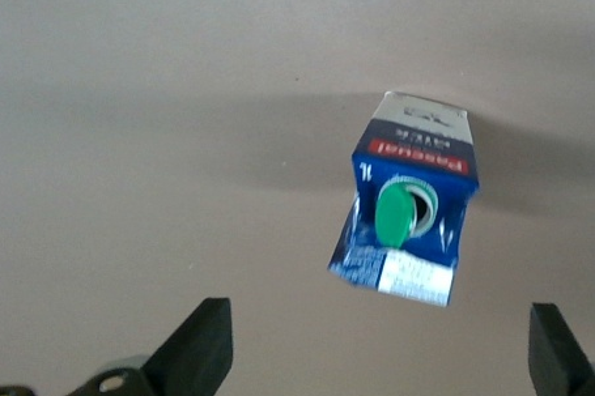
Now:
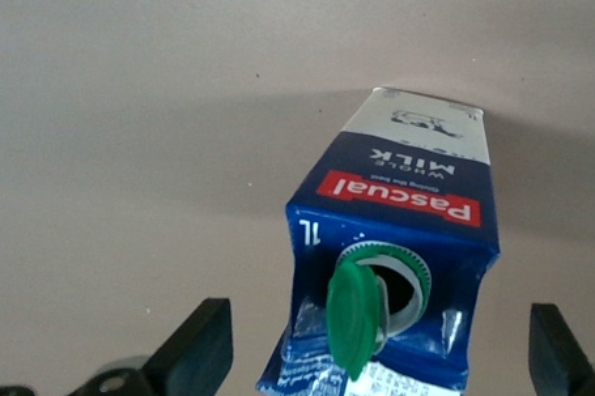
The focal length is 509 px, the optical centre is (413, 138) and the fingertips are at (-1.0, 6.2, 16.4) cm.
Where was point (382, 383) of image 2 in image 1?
[406, 266]
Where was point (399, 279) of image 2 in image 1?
[420, 199]
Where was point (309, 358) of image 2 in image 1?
[362, 247]
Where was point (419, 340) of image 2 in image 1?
[429, 240]
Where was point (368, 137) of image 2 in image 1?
[391, 123]
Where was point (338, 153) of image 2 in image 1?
[374, 130]
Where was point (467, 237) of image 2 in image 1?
[460, 178]
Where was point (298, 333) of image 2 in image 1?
[356, 231]
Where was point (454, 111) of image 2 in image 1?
[446, 110]
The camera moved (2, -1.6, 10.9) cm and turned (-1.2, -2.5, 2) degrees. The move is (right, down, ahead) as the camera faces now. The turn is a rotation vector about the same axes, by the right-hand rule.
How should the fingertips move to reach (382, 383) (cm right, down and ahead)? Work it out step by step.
Same point in image 1: (406, 266)
Lens distortion: small
Corrected for the turn = (406, 266) rotated by (1.2, 2.5, -2) degrees = (432, 255)
Disparity in y = 255 - 383 = -128 px
Pixels from centre = 255 - 138 = 117 px
Depth = (focal length * move down - pixels from centre * move ahead) / disparity = (509 * (-1.6) - 117 * 10.9) / (-128) = (-814.4 - 1275.3) / (-128) = -2089.7 / (-128) = 16.3 cm
Right of the camera = (x - centre x) * depth / focal length = (382 - 413) * 16.3 / 509 = -1.0 cm
Down from the camera = (y - centre y) * depth / focal length = (383 - 138) * 16.3 / 509 = 7.8 cm
From the fingertips = (right, down, depth) - fingertips = (-1.0, 7.8, 16.3) - (-1.0, 6.2, 16.4) = (0.0, 1.6, -0.1) cm
Would the fingertips close on that exact spot? maybe
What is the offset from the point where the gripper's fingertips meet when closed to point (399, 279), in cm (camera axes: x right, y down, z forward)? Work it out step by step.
Same point in image 1: (420, 199)
Lens distortion: small
Corrected for the turn = (420, 199) rotated by (1.2, 2.5, -2) degrees = (444, 188)
Disparity in y = 188 - 279 = -91 px
Pixels from centre = 188 - 138 = 50 px
Depth = (focal length * move down - pixels from centre * move ahead) / disparity = (509 * (-1.6) - 50 * 10.9) / (-91) = (-814.4 - 545) / (-91) = -1359.4 / (-91) = 14.9 cm
Right of the camera = (x - centre x) * depth / focal length = (399 - 413) * 14.9 / 509 = -0.4 cm
Down from the camera = (y - centre y) * depth / focal length = (279 - 138) * 14.9 / 509 = 4.1 cm
From the fingertips = (right, down, depth) - fingertips = (-0.4, 4.1, 14.9) - (-1.0, 6.2, 16.4) = (0.6, -2.1, -1.5) cm
Would the fingertips close on that exact spot? no
